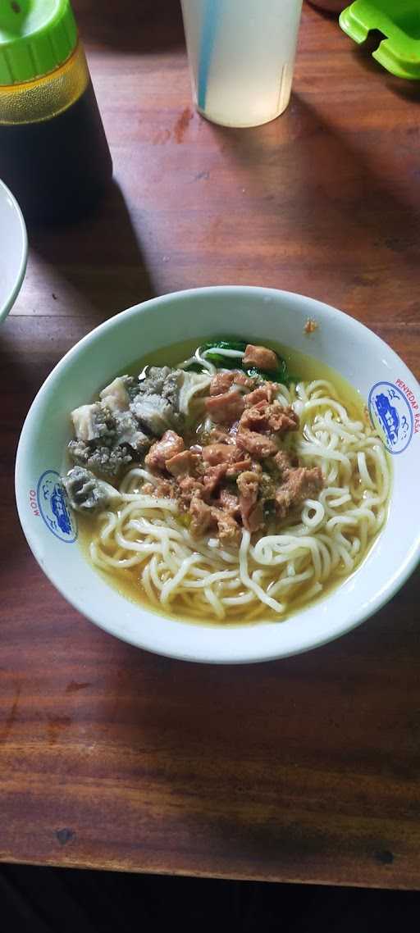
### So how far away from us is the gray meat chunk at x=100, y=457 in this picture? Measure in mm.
The gray meat chunk at x=100, y=457 sits about 432 millimeters away.

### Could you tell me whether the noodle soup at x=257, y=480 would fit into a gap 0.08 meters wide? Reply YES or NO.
NO

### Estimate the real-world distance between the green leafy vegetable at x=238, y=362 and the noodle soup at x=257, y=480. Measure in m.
roughly 0.071 meters

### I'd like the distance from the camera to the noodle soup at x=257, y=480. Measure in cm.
Close to 42.0 centimeters.

